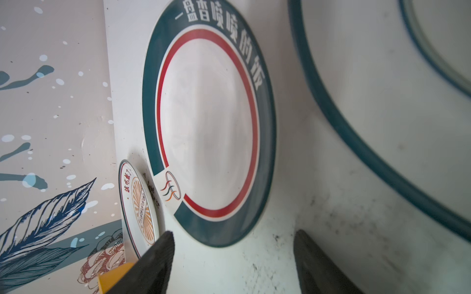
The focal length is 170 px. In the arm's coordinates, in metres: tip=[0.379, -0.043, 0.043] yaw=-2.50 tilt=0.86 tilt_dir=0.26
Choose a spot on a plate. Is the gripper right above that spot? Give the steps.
Plate: pixel (208, 107)
Spot straight below the gripper: (262, 217)
Gap right in the picture ≈ -0.055 m
Gap up in the picture ≈ 0.070 m
Picture right, in the arm's axes = (cos(yaw), sin(yaw)) = (cos(-2.50), sin(-2.50)) = (-0.801, -0.598)
Picture up, in the arm's axes = (-sin(yaw), cos(yaw)) = (0.598, -0.801)
Move = gap right × picture right + gap up × picture up = -0.055 × (-0.801, -0.598) + 0.070 × (0.598, -0.801) = (0.086, -0.023) m
Goal = tip + move = (0.379, -0.043) + (0.086, -0.023) = (0.465, -0.066) m
Length of the move = √(0.086² + (-0.023)²) = 0.089 m
Lined up (within 0.02 m)? 0.089 ≥ 0.02, so no
